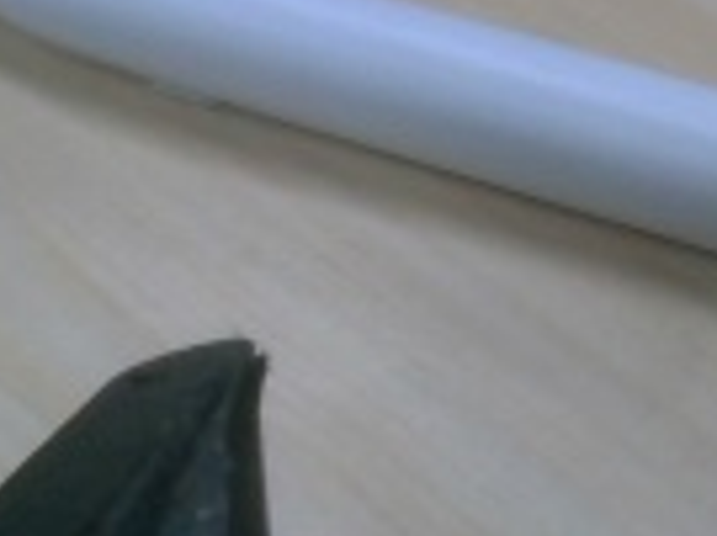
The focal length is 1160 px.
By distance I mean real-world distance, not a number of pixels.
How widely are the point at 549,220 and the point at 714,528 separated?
2.36 inches

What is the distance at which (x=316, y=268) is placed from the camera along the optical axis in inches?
7.62

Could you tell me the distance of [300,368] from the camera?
0.184 metres

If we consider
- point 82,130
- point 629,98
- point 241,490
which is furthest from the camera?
point 82,130

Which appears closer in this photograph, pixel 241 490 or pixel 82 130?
pixel 241 490

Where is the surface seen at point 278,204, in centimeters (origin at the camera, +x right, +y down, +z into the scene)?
(-1.2, -1.1, 20.2)

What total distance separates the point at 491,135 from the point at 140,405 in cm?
10.8

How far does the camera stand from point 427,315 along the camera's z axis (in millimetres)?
187

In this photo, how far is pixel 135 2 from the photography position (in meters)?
0.202

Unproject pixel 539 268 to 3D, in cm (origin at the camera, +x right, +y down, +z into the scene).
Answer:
(3.1, 0.0, 19.0)

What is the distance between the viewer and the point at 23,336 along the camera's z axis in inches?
7.52

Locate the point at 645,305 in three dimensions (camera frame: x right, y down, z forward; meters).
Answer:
(0.047, 0.006, 0.185)

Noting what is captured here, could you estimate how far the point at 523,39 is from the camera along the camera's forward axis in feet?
0.617

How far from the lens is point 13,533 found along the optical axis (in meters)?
0.072

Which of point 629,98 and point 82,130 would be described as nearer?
point 629,98

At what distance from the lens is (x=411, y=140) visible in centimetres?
19.0

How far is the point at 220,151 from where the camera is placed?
20.9 cm

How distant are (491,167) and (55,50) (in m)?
0.087

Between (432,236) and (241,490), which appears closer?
(241,490)

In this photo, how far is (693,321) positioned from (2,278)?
0.112 m

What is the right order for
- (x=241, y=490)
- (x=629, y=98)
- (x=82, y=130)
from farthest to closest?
(x=82, y=130) > (x=629, y=98) > (x=241, y=490)

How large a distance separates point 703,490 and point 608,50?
90 mm

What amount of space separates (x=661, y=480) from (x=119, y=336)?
87mm
